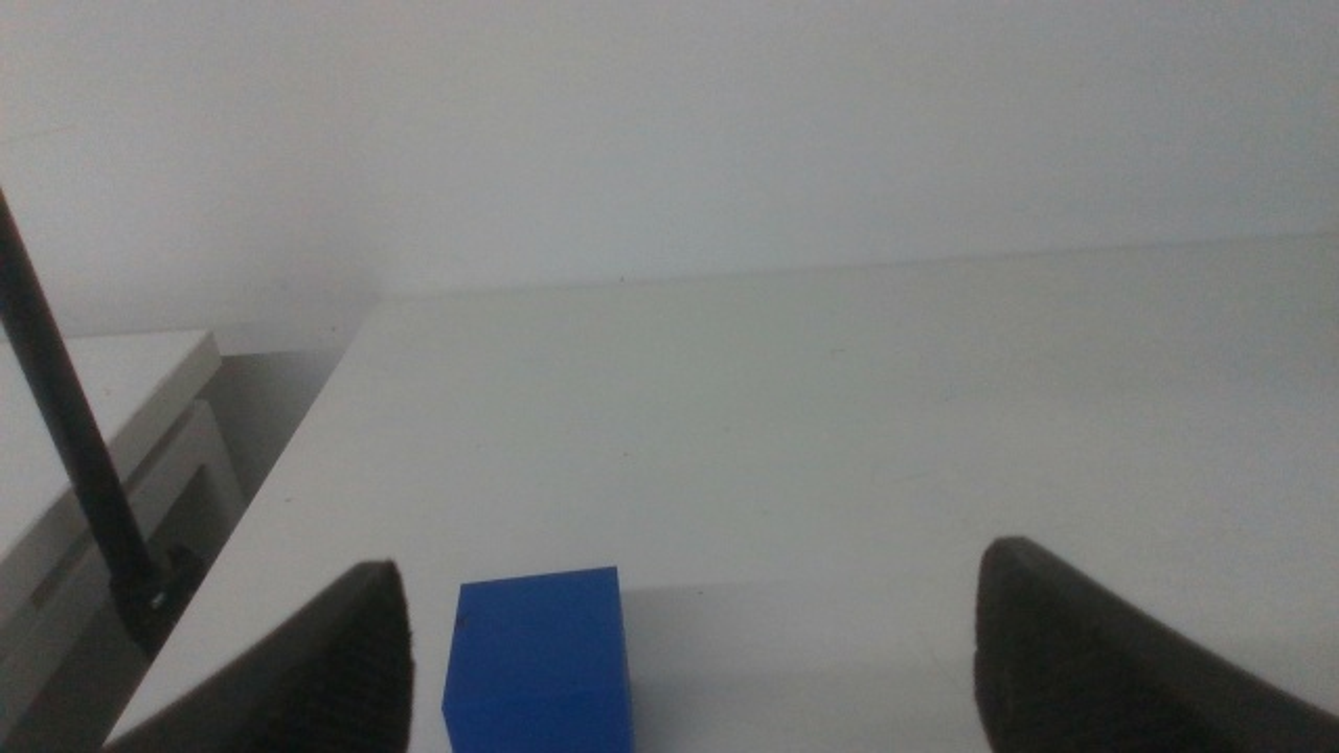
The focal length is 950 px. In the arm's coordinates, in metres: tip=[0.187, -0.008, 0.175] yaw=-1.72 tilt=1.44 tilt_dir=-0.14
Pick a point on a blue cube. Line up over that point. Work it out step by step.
Blue cube: pixel (536, 697)
Going straight down, the gripper lands: below the picture
Gap right in the picture ≈ -0.047 m
Gap up in the picture ≈ 0.103 m
Picture right, in the arm's axes = (cos(yaw), sin(yaw)) = (cos(-1.72), sin(-1.72)) = (-0.149, -0.989)
Picture up, in the arm's axes = (-sin(yaw), cos(yaw)) = (0.989, -0.149)
Move = gap right · picture right + gap up · picture up = -0.047 · (-0.149, -0.989) + 0.103 · (0.989, -0.149) = (0.109, 0.031) m
New position = tip + move = (0.187, -0.008) + (0.109, 0.031) = (0.296, 0.023) m
Distance to move = √(0.109² + 0.031²) = 0.113 m
Lined up to begin with (within 0.02 m)? 0.113 ≥ 0.02, so no
